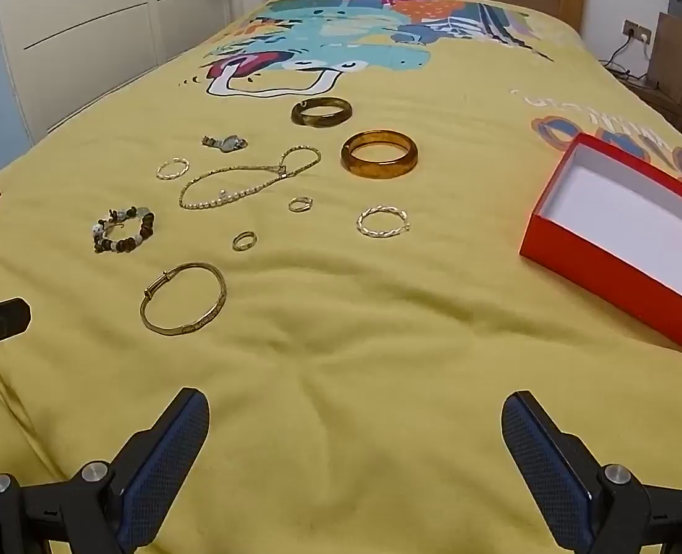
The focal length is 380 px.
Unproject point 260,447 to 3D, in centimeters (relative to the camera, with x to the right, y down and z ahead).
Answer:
(-4.1, 8.5, 17.4)

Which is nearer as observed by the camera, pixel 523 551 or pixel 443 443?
pixel 523 551

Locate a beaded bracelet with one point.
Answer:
(124, 229)

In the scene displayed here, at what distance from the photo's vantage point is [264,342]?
8.75 inches

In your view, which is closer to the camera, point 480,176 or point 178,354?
point 178,354

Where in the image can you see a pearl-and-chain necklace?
[248, 178]

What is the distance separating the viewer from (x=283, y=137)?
0.412m

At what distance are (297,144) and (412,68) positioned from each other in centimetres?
35.5

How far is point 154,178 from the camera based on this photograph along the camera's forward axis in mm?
381

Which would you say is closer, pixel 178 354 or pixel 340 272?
pixel 178 354

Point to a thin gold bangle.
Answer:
[183, 297]

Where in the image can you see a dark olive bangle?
[322, 112]

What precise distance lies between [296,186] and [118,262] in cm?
17.5

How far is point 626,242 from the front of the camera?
269mm

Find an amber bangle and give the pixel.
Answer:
(378,155)

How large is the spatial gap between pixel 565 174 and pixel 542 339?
226 millimetres

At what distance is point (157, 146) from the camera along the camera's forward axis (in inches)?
17.31

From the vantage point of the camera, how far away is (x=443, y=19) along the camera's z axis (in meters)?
1.105

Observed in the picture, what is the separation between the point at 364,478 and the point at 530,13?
1658mm

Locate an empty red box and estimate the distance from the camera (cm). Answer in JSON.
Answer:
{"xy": [640, 243], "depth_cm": 26.7}

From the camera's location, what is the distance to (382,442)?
0.170m

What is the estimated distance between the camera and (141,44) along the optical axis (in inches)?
46.47

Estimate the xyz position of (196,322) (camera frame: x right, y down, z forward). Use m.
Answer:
(-0.096, 0.030, 0.237)
